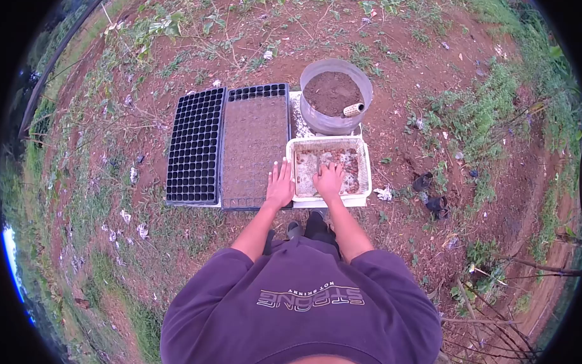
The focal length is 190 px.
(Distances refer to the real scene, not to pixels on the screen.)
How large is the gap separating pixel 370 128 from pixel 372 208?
0.665 metres

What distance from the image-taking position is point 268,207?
0.552 meters

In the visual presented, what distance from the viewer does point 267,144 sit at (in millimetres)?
720

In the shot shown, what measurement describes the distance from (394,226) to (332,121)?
43.45 inches

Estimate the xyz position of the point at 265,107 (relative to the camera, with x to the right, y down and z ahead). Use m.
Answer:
(-0.107, -0.303, 0.746)

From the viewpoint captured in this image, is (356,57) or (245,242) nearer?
(245,242)

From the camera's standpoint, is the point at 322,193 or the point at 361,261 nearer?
the point at 361,261

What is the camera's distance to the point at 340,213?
19.94 inches

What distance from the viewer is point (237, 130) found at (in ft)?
2.413

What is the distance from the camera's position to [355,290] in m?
0.243

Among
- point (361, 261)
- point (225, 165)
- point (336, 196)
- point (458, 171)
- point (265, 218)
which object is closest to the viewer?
point (361, 261)

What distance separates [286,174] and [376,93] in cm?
139.3

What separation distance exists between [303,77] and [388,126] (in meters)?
1.199

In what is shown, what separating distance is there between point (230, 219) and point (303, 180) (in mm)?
983

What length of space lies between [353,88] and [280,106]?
0.296 metres

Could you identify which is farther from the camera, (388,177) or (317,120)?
(388,177)

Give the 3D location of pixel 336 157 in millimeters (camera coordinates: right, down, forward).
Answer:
(175, -95, 727)

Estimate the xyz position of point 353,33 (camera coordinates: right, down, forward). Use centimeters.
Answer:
(67.5, -165.6, 161.1)

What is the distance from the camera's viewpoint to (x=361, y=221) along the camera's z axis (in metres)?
1.366

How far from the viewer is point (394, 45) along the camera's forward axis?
58.96 inches

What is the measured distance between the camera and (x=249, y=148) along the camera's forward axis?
72.1cm

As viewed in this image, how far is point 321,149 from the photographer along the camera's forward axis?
2.403ft

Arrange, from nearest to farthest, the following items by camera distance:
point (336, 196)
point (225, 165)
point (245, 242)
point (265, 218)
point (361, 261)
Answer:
point (361, 261) → point (245, 242) → point (265, 218) → point (336, 196) → point (225, 165)
